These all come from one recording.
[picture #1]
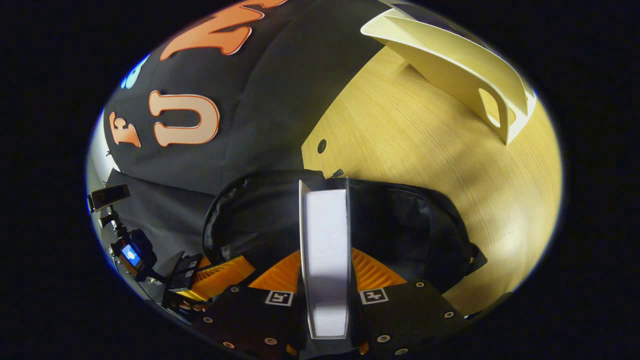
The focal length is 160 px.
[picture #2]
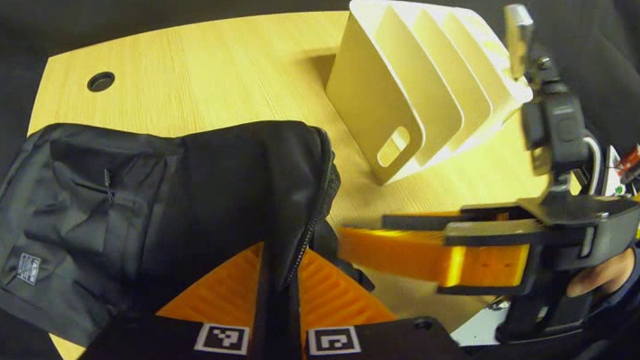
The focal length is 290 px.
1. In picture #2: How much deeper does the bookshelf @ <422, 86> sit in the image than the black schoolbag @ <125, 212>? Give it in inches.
The depth gap between the black schoolbag @ <125, 212> and the farther bookshelf @ <422, 86> is 5.1 inches.
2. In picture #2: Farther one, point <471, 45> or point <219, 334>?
Comparing point <219, 334> and point <471, 45>, the more distant object is point <471, 45>.
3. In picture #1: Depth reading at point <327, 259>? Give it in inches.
The distance between the lens and point <327, 259> is 4.1 inches.
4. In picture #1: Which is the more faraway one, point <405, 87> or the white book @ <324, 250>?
Of point <405, 87> and the white book @ <324, 250>, the more remote from the camera is point <405, 87>.
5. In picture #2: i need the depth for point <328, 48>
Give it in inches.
The range from the camera to point <328, 48> is 22.4 inches.
